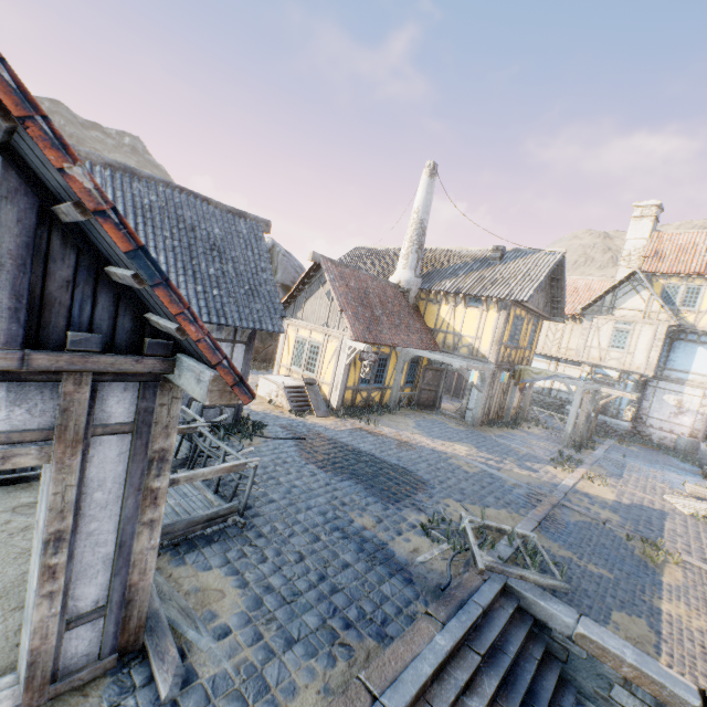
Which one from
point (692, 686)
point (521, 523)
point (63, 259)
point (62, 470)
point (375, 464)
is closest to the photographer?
point (63, 259)

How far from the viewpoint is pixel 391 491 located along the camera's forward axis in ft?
27.0

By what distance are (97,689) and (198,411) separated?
17.1 ft

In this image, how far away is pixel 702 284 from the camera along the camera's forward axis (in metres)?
19.5

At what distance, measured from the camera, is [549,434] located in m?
17.9

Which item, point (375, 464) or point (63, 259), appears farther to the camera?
point (375, 464)

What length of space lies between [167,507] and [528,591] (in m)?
6.04

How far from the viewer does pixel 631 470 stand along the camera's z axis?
47.5 ft

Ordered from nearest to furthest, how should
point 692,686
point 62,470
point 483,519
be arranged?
point 62,470 → point 692,686 → point 483,519

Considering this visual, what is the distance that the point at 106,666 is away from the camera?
334 centimetres

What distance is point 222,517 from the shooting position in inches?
221

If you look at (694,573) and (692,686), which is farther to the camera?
(694,573)

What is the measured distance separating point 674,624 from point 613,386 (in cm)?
1924

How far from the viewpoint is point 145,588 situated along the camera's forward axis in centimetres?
351

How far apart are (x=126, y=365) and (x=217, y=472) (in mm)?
3243

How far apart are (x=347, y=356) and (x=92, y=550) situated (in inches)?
409

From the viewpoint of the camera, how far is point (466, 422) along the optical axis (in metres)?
16.5

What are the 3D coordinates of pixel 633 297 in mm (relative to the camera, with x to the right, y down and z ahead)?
(16859, -3358, 21281)

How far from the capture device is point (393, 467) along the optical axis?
9586mm

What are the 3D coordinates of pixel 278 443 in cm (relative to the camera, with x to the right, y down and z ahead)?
(-202, 244, 958)

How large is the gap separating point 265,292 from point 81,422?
7.23 meters

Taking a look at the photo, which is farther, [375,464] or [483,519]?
[375,464]

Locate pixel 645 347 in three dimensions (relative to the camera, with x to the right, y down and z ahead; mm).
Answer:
(16957, -353, 20516)
